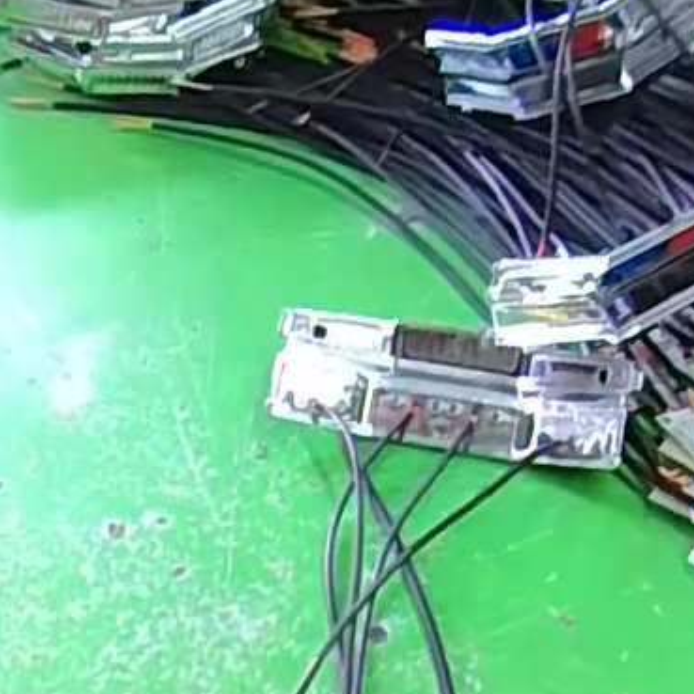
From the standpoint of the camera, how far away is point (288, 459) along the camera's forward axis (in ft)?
0.987

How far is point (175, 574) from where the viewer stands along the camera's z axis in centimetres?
27.7

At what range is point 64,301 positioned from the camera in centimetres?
36.7

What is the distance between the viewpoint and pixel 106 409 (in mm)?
324

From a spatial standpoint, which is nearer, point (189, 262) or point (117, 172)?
point (189, 262)

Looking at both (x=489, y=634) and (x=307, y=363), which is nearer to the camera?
(x=489, y=634)

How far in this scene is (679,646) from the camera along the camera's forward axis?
10.03 inches

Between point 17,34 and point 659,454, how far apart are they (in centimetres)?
31.3

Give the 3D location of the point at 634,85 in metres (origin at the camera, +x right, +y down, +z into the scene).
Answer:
(0.097, -0.088, 0.373)

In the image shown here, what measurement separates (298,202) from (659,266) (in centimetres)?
14.1

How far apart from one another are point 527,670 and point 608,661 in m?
0.019

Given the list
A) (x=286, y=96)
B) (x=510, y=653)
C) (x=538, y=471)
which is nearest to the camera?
(x=510, y=653)

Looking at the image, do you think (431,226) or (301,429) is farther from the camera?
(431,226)

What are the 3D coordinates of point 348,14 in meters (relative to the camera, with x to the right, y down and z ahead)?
(0.001, -0.142, 0.474)

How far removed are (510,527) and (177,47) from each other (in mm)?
250

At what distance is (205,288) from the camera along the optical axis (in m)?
0.362

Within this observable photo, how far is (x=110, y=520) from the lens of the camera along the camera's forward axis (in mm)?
291

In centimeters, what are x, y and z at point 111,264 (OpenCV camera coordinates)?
(-8.1, -2.8, 37.8)

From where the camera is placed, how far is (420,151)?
15.67 inches

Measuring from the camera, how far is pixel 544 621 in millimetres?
260

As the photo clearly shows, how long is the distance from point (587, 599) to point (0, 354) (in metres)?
0.195

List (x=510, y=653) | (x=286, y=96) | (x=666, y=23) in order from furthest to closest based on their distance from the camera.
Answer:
(x=286, y=96) → (x=666, y=23) → (x=510, y=653)

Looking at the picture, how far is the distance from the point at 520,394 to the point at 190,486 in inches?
3.78
